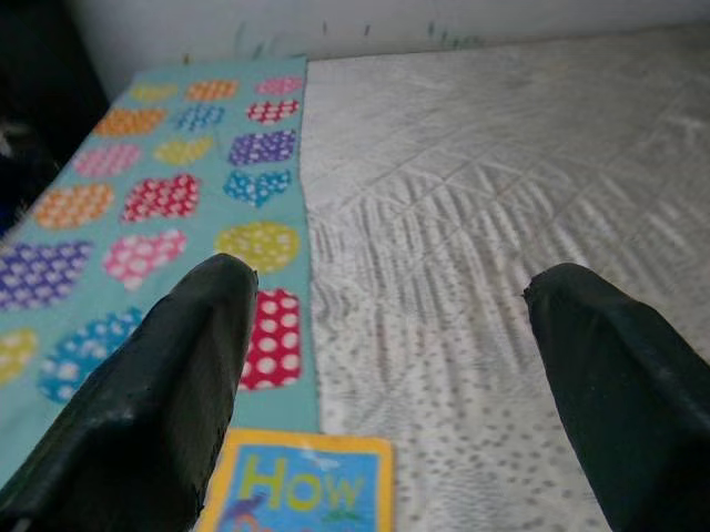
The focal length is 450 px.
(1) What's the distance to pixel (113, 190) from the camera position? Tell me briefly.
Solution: Close to 825 mm.
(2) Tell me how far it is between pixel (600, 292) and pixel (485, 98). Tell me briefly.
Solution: ~1076 mm
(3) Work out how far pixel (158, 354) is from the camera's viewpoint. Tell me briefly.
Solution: Roughly 63 mm from the viewpoint.
